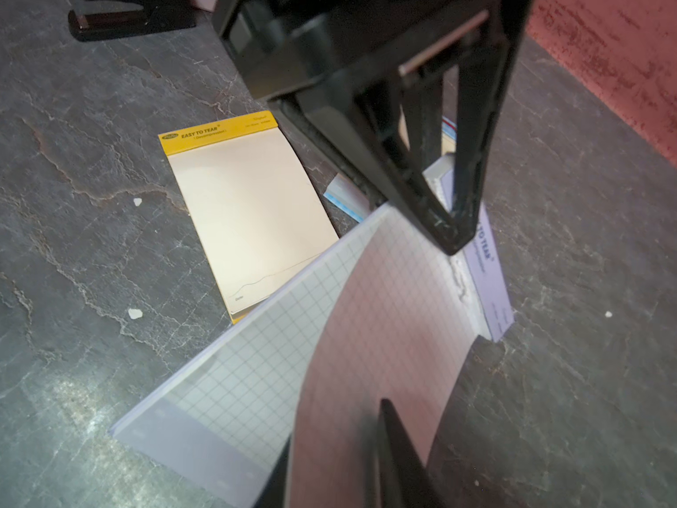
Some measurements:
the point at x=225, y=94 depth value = 280 mm
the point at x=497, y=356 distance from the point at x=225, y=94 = 322 mm
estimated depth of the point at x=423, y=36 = 65 mm
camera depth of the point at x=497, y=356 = 239 mm
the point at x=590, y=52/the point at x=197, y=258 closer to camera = the point at x=197, y=258
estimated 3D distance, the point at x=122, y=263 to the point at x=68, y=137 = 111 mm
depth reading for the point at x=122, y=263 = 208 mm
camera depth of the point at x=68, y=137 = 232 mm
